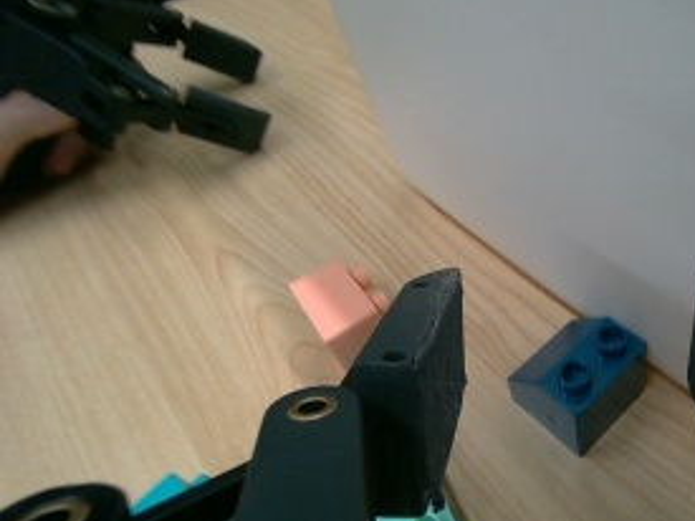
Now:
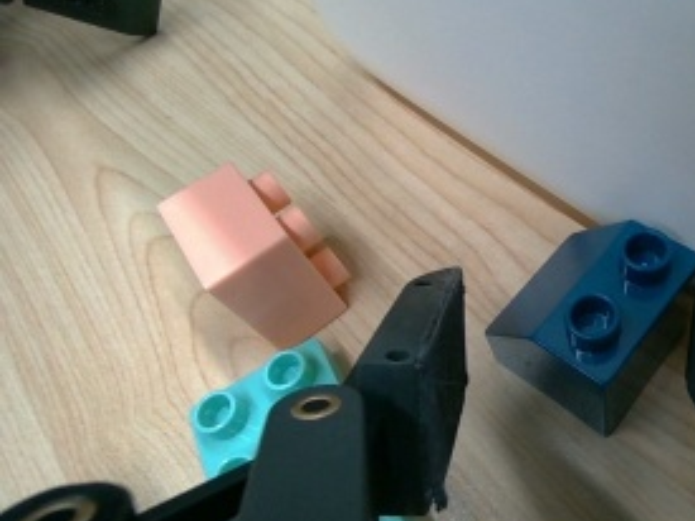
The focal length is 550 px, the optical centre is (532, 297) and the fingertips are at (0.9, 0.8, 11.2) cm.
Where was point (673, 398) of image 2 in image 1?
[635, 437]
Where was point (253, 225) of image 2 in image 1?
[353, 301]
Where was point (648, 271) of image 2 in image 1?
[612, 350]
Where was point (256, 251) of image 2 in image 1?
[356, 319]
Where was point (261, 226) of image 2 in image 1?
[359, 302]
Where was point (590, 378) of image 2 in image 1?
[570, 411]
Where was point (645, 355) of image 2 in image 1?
[611, 401]
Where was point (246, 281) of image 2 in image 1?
[348, 338]
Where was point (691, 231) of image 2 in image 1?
[643, 326]
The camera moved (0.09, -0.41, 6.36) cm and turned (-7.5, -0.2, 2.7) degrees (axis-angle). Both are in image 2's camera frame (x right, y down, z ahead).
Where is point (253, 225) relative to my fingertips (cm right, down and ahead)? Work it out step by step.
Match in image 1: (353, 301)
Lens distortion: small
Corrected for the turn = (353, 301) rotated by (7.5, 0.2, -2.7) degrees = (353, 237)
Parallax in x = 353 - 253 = 100 px
Pixels from centre = 353 - 532 = -179 px
Depth = (focal length · move right - pixels from centre · move ahead) / parallax = (550 · 0.09 - (-179) · 6.36) / 100 = (49.5 - (-1138.44)) / 100 = 1187.94 / 100 = 11.9 cm
Right of the camera = (x - centre x) · depth / focal length = (253 - 532) · 11.9 / 550 = -6.0 cm
Down from the camera = (y - centre y) · depth / focal length = (225 - 297) · 11.9 / 550 = -1.6 cm
Offset = (right, down, depth) - fingertips = (-6.0, -1.6, 11.9) - (0.9, 0.8, 11.2) = (-6.9, -2.4, 0.7) cm
Between the fingers? no
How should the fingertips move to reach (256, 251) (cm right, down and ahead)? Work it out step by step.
Match in image 1: (356, 319)
Lens distortion: small
Corrected for the turn = (356, 319) rotated by (7.5, 0.2, -2.7) degrees = (357, 255)
Parallax in x = 357 - 256 = 101 px
Pixels from centre = 357 - 532 = -175 px
Depth = (focal length · move right - pixels from centre · move ahead) / parallax = (550 · 0.09 - (-175) · 6.36) / 101 = (49.5 - (-1113)) / 101 = 1162.5 / 101 = 11.5 cm
Right of the camera = (x - centre x) · depth / focal length = (256 - 532) · 11.5 / 550 = -5.8 cm
Down from the camera = (y - centre y) · depth / focal length = (251 - 297) · 11.5 / 550 = -1.0 cm
Offset = (right, down, depth) - fingertips = (-5.8, -1.0, 11.5) - (0.9, 0.8, 11.2) = (-6.7, -1.8, 0.3) cm
Between the fingers? no
